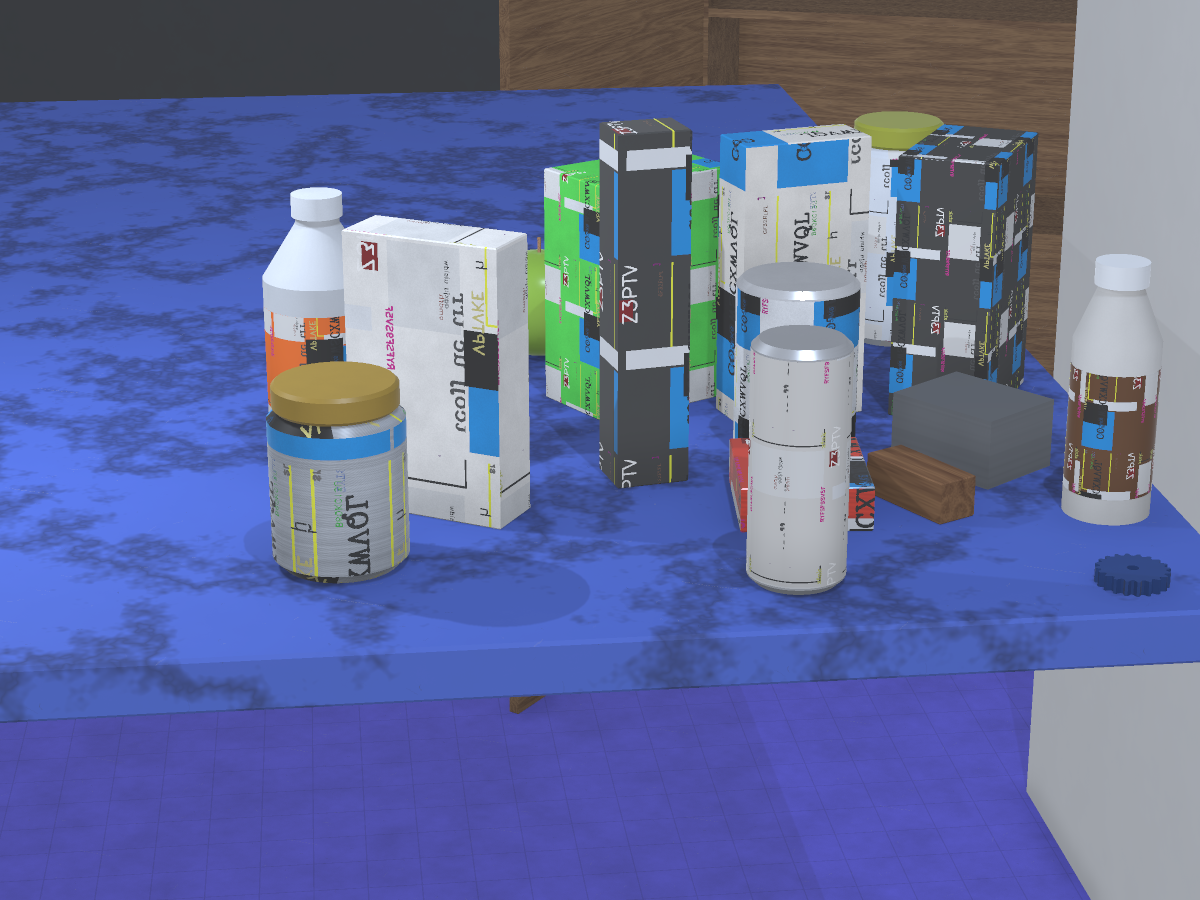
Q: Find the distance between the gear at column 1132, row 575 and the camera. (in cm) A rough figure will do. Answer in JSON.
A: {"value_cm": 128}
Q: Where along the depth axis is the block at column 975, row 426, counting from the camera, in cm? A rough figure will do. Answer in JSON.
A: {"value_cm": 142}
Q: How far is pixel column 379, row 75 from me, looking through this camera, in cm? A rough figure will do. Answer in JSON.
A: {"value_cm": 421}
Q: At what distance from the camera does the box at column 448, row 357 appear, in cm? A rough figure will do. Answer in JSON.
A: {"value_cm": 134}
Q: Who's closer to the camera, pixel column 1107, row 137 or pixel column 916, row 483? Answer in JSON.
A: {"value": "pixel column 916, row 483"}
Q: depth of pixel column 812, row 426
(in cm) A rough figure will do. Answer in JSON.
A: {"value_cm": 124}
